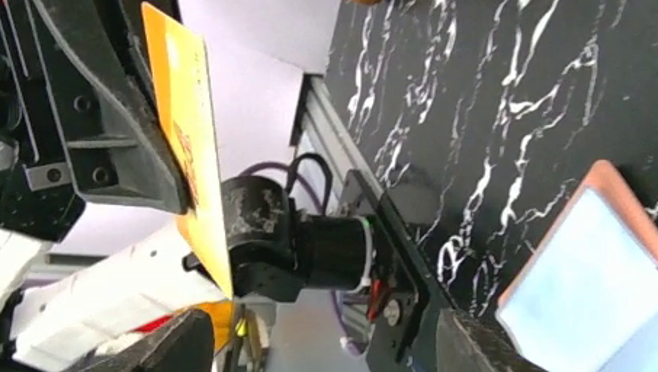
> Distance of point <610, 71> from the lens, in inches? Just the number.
11.2
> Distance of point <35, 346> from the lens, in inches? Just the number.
19.9
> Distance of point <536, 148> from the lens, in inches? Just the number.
13.1
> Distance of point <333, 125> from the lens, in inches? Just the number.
27.0
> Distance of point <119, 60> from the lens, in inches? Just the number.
9.5
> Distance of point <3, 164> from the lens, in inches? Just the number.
14.2
